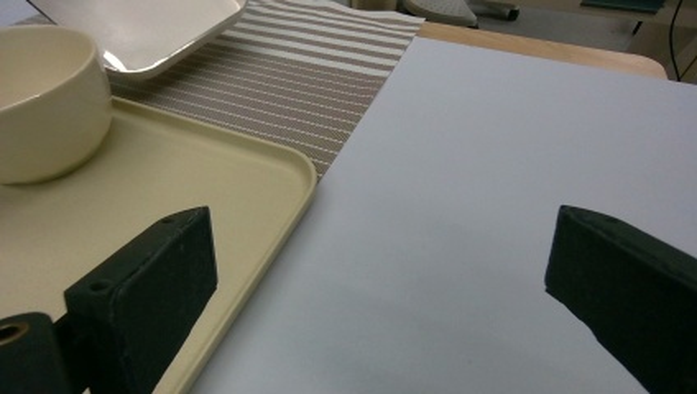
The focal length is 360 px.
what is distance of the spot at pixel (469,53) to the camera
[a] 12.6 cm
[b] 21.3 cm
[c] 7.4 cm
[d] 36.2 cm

[d]

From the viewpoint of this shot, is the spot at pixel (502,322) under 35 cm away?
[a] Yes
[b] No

[a]

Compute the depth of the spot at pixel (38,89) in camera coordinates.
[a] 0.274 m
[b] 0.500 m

[a]

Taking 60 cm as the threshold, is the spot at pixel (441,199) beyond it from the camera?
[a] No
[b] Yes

[a]

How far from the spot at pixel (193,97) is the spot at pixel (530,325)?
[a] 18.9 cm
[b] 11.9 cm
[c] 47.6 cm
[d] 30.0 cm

[d]

